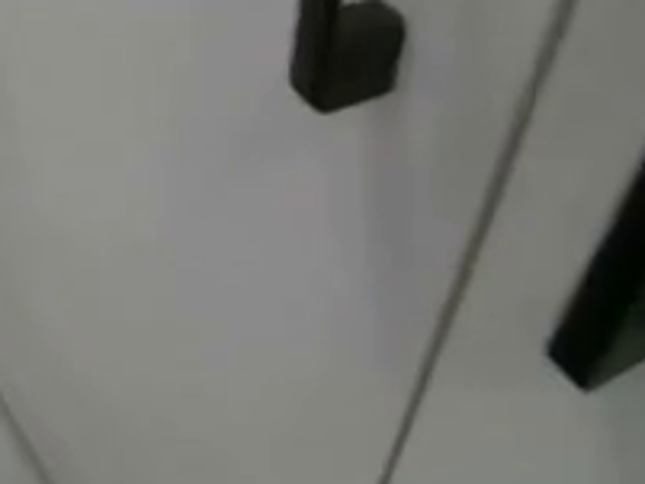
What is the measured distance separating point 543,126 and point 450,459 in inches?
4.07

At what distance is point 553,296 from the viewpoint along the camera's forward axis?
0.205 meters

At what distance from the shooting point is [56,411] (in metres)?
0.628

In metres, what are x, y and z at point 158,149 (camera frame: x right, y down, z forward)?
(-0.056, -0.031, 0.352)

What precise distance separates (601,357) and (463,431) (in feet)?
0.293

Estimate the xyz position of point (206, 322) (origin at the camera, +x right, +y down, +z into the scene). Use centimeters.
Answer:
(-4.2, 2.9, 37.0)

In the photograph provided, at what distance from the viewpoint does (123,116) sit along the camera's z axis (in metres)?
0.370

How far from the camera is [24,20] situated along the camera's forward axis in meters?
0.421

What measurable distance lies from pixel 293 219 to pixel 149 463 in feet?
0.831

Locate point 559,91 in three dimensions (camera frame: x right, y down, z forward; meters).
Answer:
(0.040, -0.026, 0.183)

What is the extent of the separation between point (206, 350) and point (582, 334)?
230 mm

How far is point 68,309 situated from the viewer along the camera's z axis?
1.709 feet

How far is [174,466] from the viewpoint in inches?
18.41

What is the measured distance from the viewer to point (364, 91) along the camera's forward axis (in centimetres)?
22.0

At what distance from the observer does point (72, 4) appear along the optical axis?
1.222 feet

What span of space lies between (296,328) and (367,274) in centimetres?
5.3

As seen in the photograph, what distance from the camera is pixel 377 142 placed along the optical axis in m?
0.238
